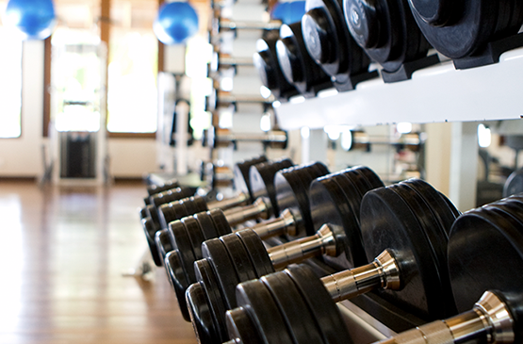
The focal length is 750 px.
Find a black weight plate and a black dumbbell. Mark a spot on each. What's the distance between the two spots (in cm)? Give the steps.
Black weight plate: pixel (433, 240), depth ≈ 97.2 cm
Black dumbbell: pixel (382, 229), depth ≈ 103.9 cm
Offset across the image ≈ 5.7 cm
Depth offset = 103.9 - 97.2 = 6.7 cm
Straight-line distance = sqrt(offset across the image^2 + depth offset^2) = sqrt(5.7^2 + 6.7^2) = 8.8 cm
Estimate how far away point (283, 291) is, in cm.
84.6
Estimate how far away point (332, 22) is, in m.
1.221
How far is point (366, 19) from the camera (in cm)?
105.0
